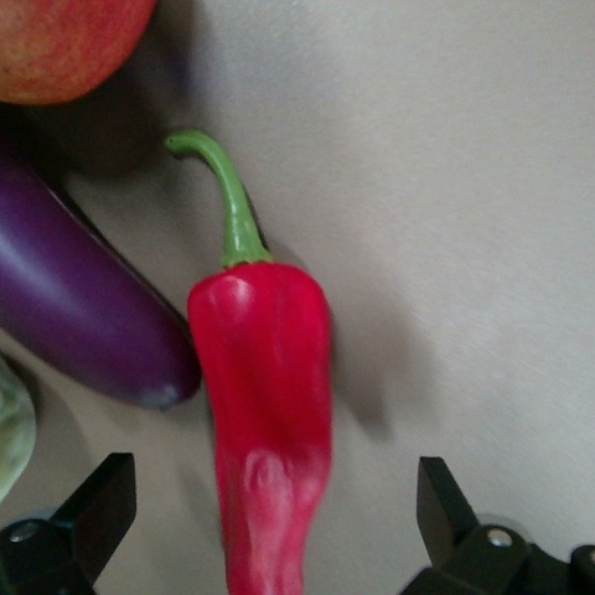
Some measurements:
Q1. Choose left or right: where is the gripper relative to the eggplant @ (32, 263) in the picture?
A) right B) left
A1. A

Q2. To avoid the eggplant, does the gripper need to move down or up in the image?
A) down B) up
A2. A

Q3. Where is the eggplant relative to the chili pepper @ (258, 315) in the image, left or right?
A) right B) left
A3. B

